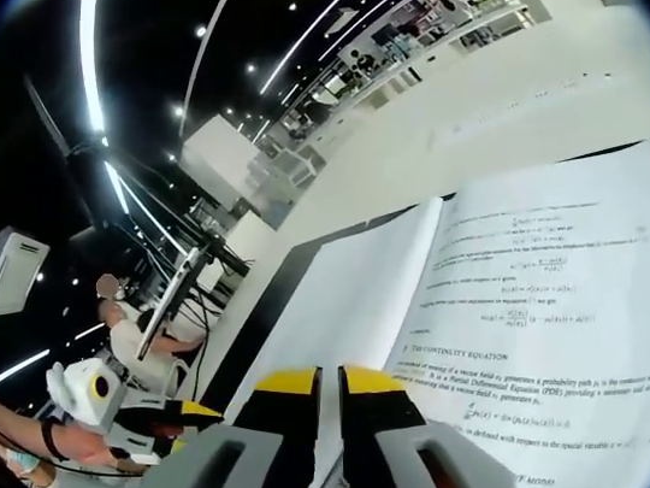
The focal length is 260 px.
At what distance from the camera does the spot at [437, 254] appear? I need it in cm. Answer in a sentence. Along the camera's viewing axis, the spot at [437, 254] is 15.0 cm out.
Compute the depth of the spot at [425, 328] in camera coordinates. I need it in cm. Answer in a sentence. The spot at [425, 328] appears at a camera distance of 12.0 cm.
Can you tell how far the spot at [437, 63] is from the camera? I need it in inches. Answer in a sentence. The depth of the spot at [437, 63] is 59.4 in.
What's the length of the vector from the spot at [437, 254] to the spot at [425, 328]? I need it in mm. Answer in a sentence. The spot at [425, 328] lies at a distance from the spot at [437, 254] of about 51 mm.
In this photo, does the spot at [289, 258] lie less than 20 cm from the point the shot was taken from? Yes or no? No.
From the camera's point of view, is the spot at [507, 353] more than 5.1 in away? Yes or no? No.
